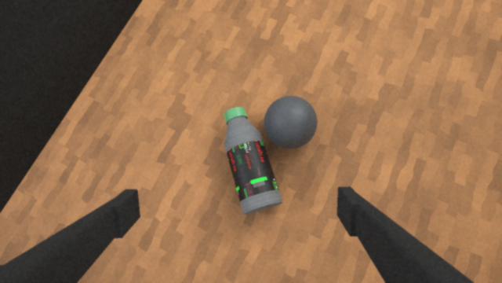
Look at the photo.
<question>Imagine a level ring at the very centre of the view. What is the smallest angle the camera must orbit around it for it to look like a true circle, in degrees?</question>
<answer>18</answer>
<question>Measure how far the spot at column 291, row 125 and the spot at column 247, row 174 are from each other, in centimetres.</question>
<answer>7.8</answer>
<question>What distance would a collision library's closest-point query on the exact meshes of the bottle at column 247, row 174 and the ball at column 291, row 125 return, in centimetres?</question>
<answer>0.7</answer>
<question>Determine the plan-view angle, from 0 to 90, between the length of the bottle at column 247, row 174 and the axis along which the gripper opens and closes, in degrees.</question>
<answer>74</answer>
